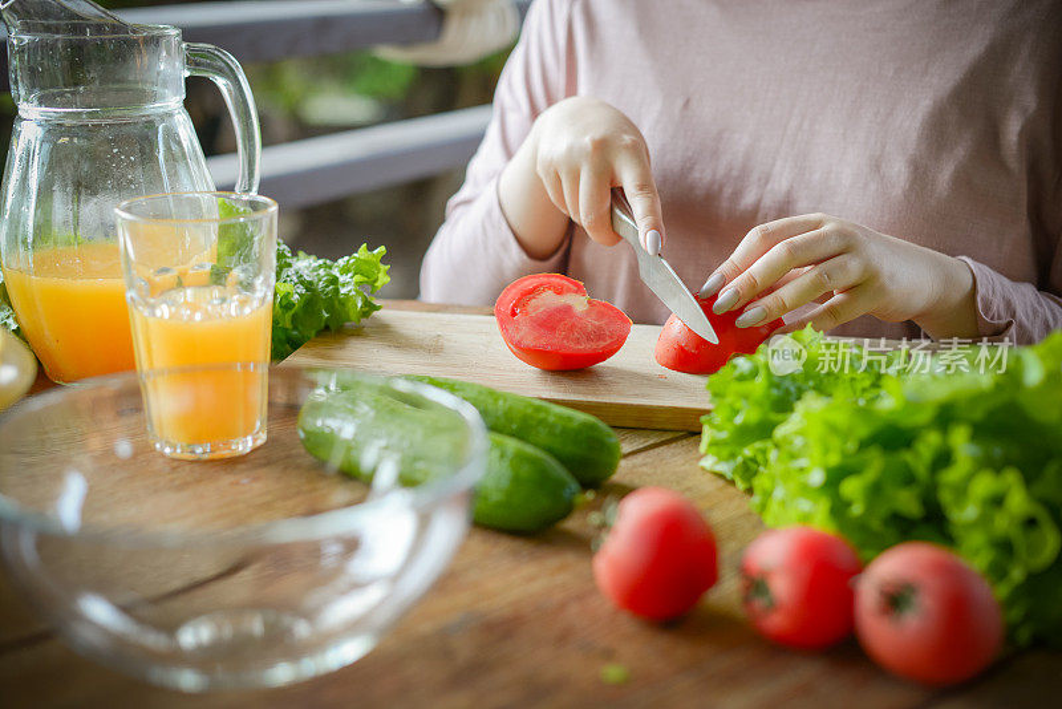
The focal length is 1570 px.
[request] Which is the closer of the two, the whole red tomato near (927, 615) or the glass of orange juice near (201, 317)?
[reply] the whole red tomato
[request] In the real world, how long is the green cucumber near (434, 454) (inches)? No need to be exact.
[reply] 5 inches
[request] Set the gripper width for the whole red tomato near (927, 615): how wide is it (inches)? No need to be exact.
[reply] 2 inches
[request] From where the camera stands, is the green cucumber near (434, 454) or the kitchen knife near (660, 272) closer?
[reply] the green cucumber
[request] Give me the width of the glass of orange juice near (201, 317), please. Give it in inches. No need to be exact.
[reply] 3 inches
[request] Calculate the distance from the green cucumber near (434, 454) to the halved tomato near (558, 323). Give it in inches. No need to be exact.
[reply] 9 inches
